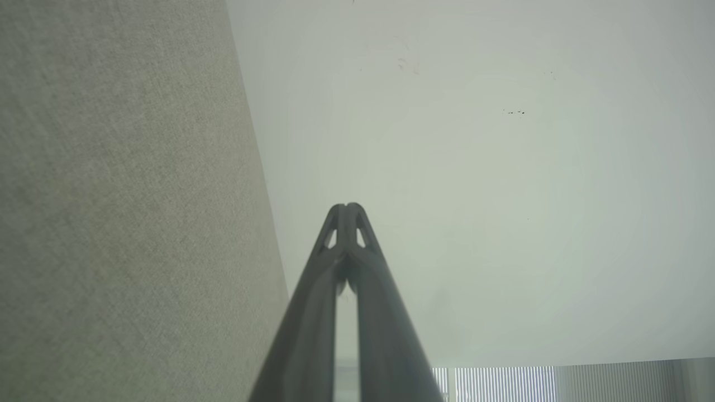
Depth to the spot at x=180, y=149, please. ~20.4 cm
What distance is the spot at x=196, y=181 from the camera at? ~22.3 cm
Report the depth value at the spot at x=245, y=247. ~31.5 cm
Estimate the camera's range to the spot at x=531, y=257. ~81.6 cm
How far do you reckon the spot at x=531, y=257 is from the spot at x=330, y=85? ~76.3 cm
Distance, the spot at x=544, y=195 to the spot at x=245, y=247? ~72.4 cm
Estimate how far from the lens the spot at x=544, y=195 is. ~69.4 cm
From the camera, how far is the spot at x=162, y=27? ~18.4 cm
